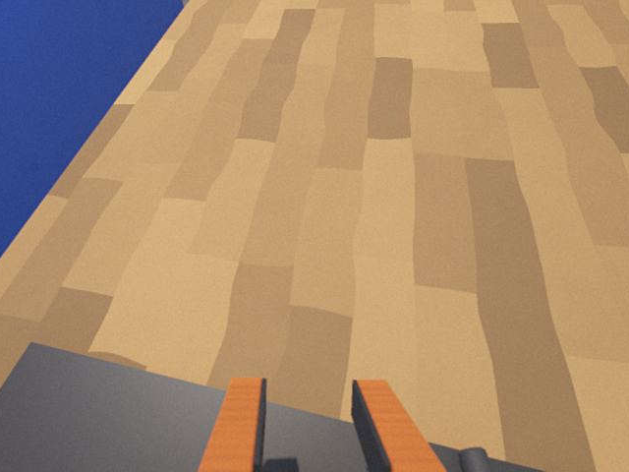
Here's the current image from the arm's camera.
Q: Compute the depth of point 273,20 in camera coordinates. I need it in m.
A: around 0.346 m
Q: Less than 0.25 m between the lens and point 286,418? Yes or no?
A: yes
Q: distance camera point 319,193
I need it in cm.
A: around 21.7 cm
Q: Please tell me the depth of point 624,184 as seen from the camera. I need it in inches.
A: around 8.5 in
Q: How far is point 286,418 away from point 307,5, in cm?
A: around 35.4 cm
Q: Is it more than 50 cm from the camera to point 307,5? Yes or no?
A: no
